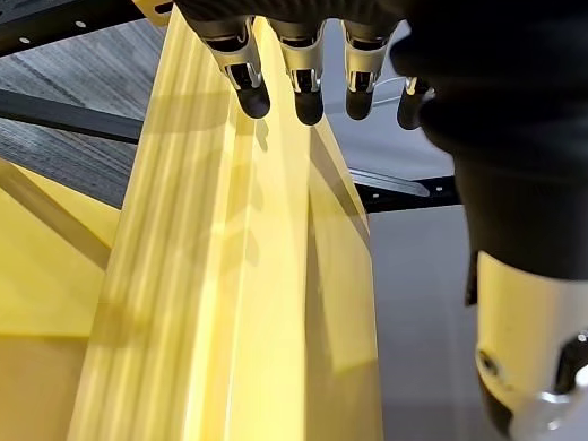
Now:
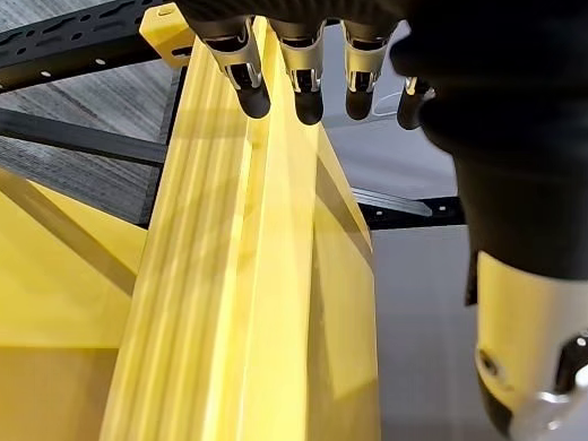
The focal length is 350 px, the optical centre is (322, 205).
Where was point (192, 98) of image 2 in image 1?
[178, 44]
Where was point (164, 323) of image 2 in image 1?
[152, 272]
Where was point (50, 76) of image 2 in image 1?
[29, 42]
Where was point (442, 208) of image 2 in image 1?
[439, 189]
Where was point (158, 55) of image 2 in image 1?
[141, 13]
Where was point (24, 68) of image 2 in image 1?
[1, 32]
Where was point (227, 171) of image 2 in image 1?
[217, 113]
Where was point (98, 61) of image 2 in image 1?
[79, 24]
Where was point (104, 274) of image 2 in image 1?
[95, 260]
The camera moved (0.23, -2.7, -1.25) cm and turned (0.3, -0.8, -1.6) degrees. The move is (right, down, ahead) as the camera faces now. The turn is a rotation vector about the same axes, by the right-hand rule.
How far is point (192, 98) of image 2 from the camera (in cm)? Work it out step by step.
In image 1: (178, 44)
Lens distortion: small
Without the rotation = (178, 44) rotated by (-0.3, 0.8, 1.6) degrees = (188, 43)
Parallax in y = 43 - 98 = -55 px
Pixels from centre = 43 - 205 = -162 px
Depth = (focal length × move down - pixels from centre × move ahead) / parallax = (350 × (-2.7) - (-162) × (-1.25)) / (-55) = (-945 - 202.5) / (-55) = -1147.5 / (-55) = 20.9 cm
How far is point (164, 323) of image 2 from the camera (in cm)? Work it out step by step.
In image 1: (152, 272)
Lens distortion: small
Without the rotation = (152, 272) rotated by (-0.3, 0.8, 1.6) degrees = (156, 269)
Parallax in y = 269 - 323 = -54 px
Pixels from centre = 269 - 205 = 64 px
Depth = (focal length × move down - pixels from centre × move ahead) / parallax = (350 × (-2.7) - 64 × (-1.25)) / (-54) = (-945 - (-80)) / (-54) = -865 / (-54) = 16.0 cm
